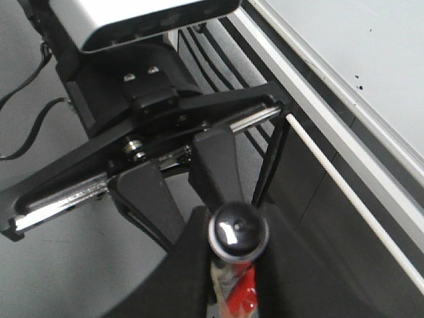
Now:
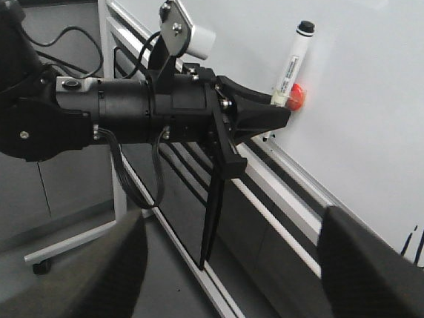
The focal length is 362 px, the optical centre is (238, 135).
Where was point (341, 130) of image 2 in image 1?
out of view
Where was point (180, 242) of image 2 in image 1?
hidden
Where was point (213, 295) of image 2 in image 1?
hidden
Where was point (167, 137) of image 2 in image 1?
moved
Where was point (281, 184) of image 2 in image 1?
[358, 144]
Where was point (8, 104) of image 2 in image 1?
moved
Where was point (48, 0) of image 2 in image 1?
out of view
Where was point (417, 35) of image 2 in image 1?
out of view
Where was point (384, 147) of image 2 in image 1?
out of view
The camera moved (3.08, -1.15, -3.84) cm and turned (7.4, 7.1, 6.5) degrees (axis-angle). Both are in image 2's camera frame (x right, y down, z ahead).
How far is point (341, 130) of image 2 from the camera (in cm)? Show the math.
Match in image 1: out of view, so can't triangulate
Depth by eye ≈ 33.2 cm
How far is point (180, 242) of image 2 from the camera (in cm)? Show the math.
Match in image 1: hidden, so can't triangulate
Depth by eye ≈ 77.1 cm
